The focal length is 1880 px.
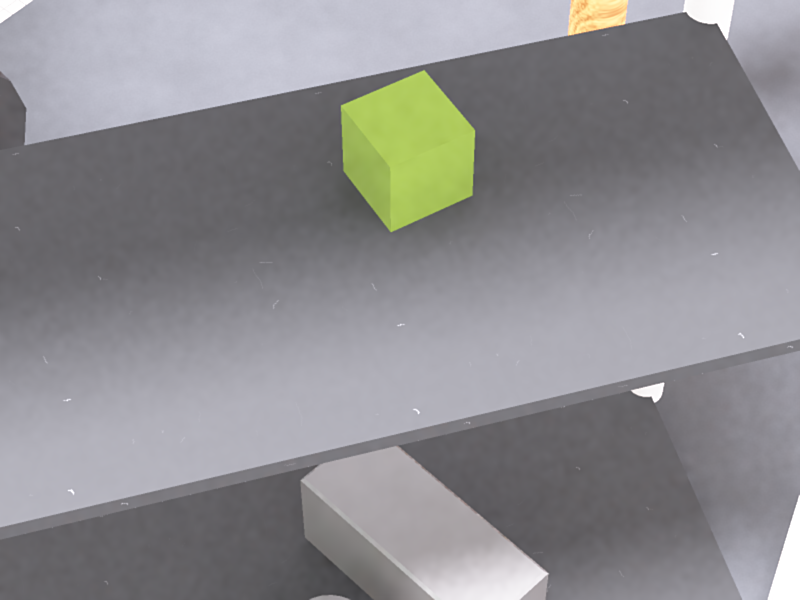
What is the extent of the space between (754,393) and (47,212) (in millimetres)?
389

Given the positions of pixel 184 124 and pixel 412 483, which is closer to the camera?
pixel 184 124

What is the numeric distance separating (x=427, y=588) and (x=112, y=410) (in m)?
0.219

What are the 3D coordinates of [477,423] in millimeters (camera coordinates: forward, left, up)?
(591, -24, -39)

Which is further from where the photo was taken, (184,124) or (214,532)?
(214,532)

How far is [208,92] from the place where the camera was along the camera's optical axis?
1015 millimetres

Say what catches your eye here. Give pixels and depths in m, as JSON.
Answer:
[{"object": "cube", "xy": [408, 150], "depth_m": 0.612}]

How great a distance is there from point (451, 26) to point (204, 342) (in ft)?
1.576

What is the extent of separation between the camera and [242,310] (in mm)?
613

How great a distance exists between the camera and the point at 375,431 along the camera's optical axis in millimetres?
583

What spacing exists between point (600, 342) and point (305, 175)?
4.76 inches

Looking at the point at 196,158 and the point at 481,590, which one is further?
the point at 481,590

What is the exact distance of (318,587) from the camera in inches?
32.28

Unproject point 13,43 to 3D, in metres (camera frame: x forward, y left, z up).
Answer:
(1.039, 0.213, 0.142)

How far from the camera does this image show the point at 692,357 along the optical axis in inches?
23.64

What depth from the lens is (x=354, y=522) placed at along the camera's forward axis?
0.783 m

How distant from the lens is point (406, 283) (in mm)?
620

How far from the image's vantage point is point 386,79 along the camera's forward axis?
678 mm
